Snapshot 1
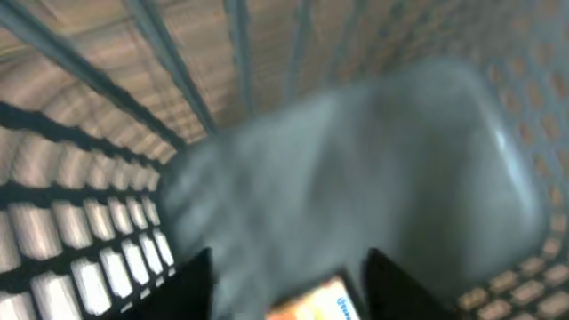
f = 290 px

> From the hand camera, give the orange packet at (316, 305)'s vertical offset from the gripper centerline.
down by 151 millimeters
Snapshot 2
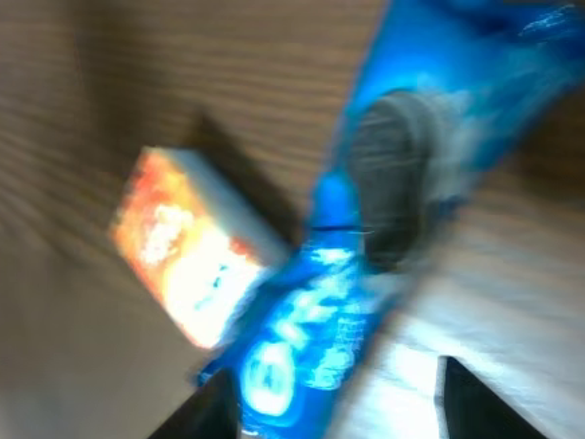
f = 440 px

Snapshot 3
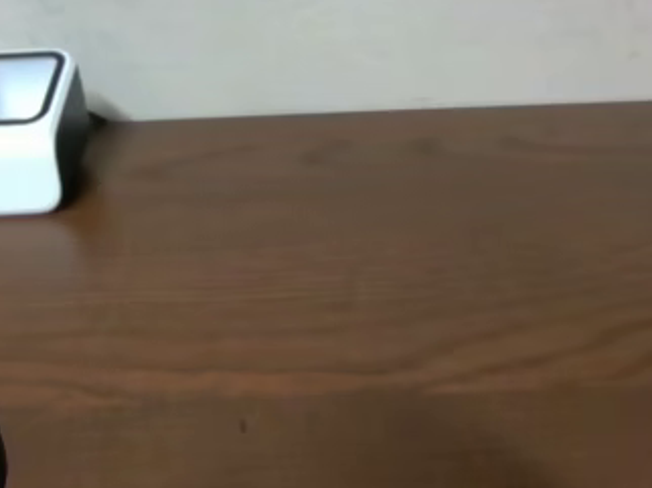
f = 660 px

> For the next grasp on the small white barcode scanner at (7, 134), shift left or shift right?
left
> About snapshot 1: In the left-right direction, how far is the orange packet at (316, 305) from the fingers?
right by 26 millimeters
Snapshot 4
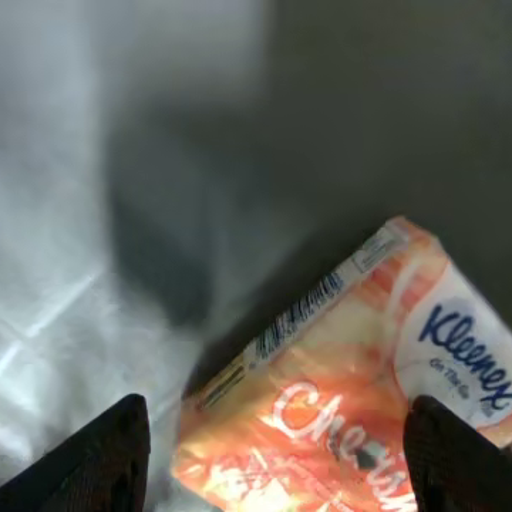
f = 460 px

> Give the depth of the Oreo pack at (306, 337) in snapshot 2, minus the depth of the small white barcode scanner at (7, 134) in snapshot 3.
-303 millimeters
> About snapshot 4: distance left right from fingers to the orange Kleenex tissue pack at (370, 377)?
right by 21 millimeters
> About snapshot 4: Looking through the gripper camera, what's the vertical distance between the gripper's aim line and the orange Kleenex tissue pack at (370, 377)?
up by 7 millimeters
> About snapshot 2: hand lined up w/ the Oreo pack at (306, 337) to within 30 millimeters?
yep
